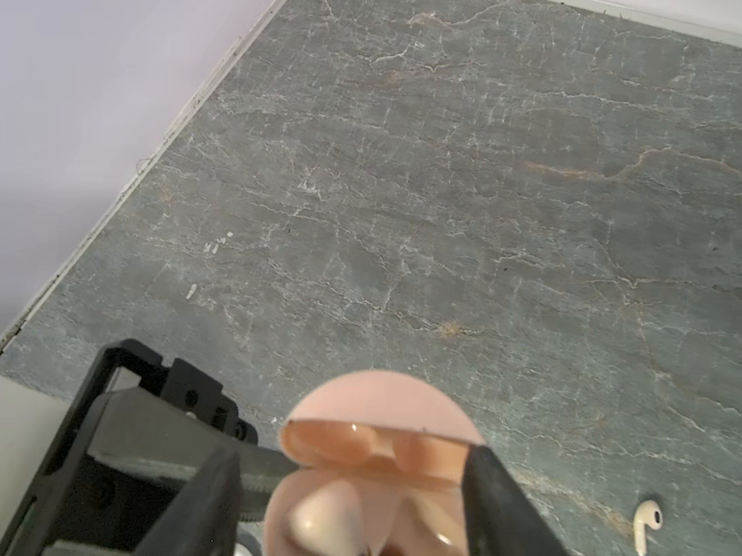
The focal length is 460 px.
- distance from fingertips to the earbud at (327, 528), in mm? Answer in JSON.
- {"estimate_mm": 10}
